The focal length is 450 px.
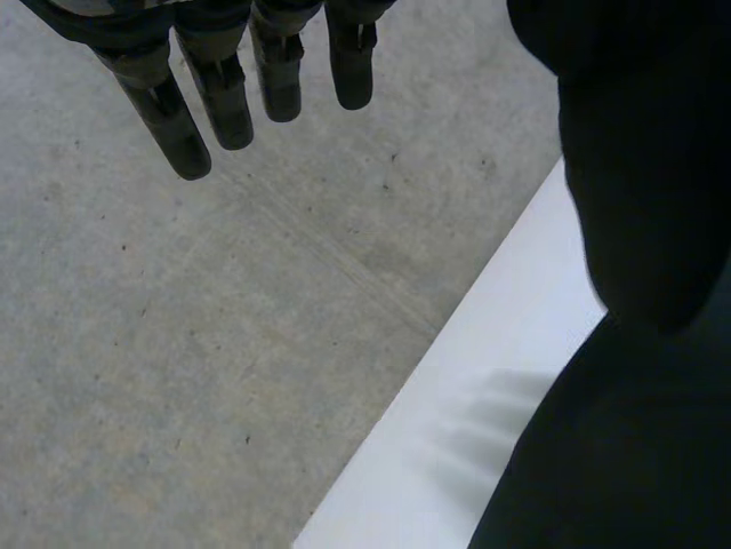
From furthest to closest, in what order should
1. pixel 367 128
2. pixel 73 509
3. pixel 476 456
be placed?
1. pixel 367 128
2. pixel 73 509
3. pixel 476 456

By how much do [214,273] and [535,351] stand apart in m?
0.321

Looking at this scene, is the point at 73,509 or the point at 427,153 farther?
the point at 427,153

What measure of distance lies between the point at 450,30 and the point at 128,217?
1.493ft

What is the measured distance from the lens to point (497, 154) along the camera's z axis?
57.3 centimetres

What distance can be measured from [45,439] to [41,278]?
0.150m

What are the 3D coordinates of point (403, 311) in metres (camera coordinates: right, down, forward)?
(0.043, 0.038, 0.515)

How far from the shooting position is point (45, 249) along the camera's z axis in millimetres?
431

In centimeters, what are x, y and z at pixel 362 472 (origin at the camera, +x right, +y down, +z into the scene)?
(-0.4, 18.6, 42.6)

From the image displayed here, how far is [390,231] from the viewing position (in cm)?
52.4

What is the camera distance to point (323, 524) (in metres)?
0.416

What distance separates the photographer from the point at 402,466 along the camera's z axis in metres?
0.368

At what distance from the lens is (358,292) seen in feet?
1.657

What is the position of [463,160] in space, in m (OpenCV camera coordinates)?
(0.121, -0.147, 0.560)

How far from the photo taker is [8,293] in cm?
41.9

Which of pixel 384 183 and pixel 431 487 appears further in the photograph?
pixel 384 183

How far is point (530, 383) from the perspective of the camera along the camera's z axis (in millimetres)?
307

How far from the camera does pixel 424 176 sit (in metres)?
0.544

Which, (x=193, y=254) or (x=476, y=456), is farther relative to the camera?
(x=193, y=254)

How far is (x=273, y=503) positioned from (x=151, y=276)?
0.855 ft

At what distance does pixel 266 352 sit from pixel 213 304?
0.244 ft

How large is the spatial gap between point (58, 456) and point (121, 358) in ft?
0.330

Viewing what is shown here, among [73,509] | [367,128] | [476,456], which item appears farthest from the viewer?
[367,128]
